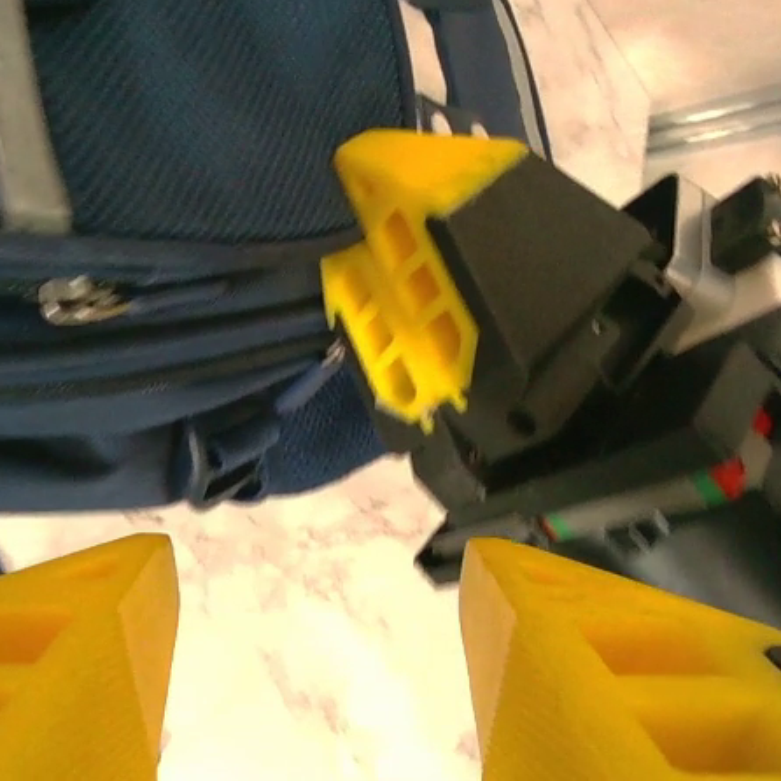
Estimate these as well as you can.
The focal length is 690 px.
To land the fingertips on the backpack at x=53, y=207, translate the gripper five centimetres to the left, four centimetres up and four centimetres forward.
